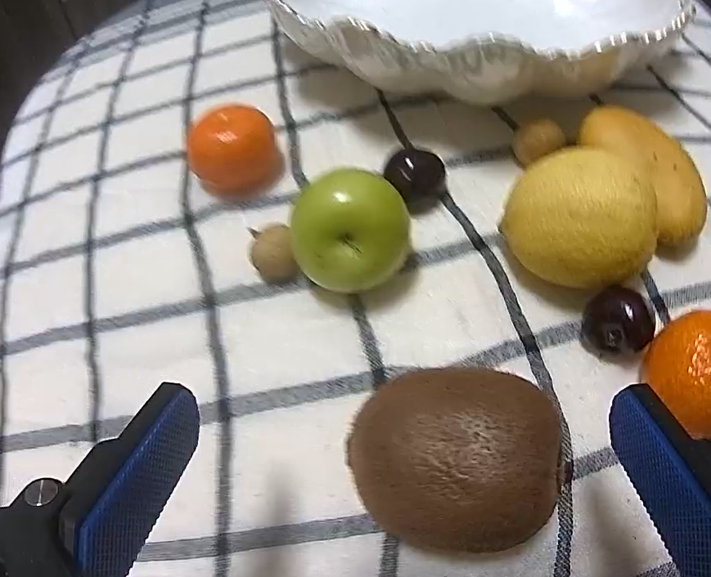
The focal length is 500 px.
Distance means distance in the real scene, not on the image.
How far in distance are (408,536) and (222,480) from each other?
7.7 centimetres

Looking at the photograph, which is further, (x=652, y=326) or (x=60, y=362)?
(x=60, y=362)

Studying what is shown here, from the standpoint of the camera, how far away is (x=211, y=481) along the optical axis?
6.88 inches

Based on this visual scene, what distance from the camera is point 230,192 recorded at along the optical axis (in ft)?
0.801

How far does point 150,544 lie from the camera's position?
0.162 m

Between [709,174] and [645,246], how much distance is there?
4.56 inches

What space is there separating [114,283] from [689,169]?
279 millimetres

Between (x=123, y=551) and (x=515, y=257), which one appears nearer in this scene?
(x=123, y=551)

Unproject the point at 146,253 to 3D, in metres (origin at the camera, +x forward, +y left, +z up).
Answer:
(0.239, 0.106, 0.016)

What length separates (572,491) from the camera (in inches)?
6.08

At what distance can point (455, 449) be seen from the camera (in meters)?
0.123

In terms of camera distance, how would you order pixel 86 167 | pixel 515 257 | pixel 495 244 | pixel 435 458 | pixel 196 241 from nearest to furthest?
pixel 435 458
pixel 515 257
pixel 495 244
pixel 196 241
pixel 86 167

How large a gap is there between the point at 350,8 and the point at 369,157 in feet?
0.494

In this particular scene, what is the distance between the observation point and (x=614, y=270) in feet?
0.534

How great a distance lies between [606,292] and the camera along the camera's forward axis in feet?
0.559

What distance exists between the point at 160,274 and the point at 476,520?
7.08 inches

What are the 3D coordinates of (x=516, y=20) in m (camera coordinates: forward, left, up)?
(0.306, -0.112, 0.190)

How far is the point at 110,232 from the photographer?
250 mm

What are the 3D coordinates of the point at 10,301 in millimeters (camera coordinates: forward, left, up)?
(234, 194, -11)

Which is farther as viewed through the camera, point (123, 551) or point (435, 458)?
point (435, 458)

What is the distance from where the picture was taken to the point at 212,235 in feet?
0.786

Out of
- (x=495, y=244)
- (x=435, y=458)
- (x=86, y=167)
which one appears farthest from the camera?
(x=86, y=167)

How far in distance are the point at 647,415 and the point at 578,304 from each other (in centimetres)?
11.2
